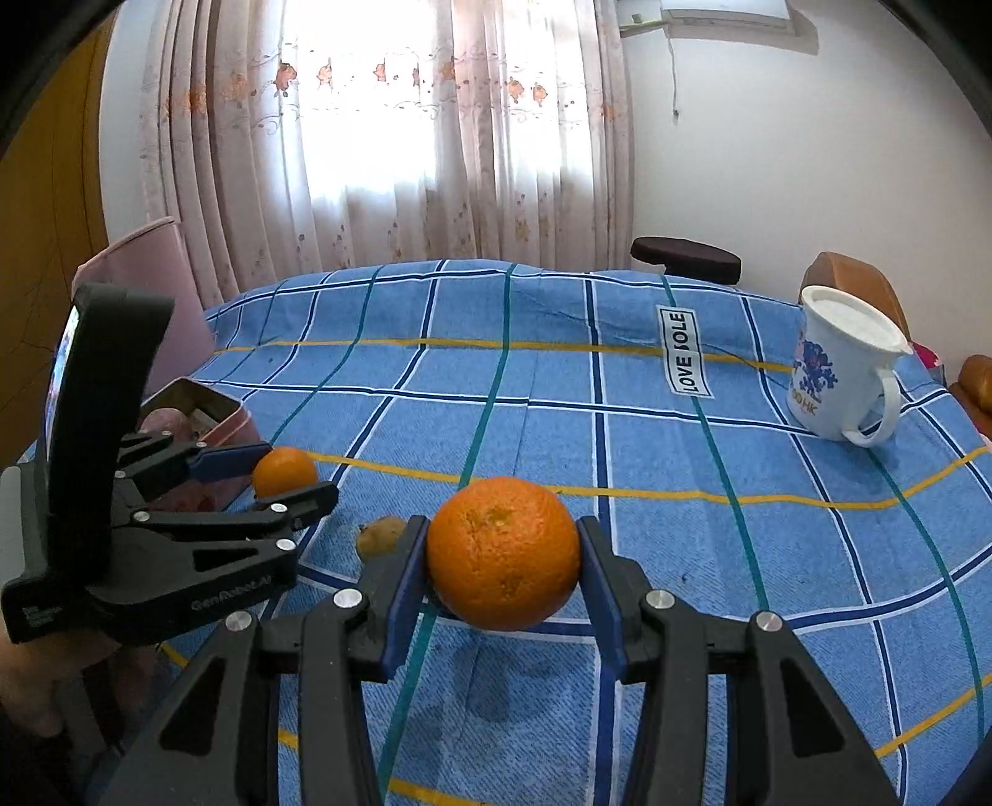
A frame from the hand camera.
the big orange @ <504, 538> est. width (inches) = 1.7
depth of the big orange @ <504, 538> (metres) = 0.097
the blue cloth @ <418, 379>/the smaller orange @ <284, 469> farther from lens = blue cloth
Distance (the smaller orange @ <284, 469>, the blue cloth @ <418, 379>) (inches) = 5.8
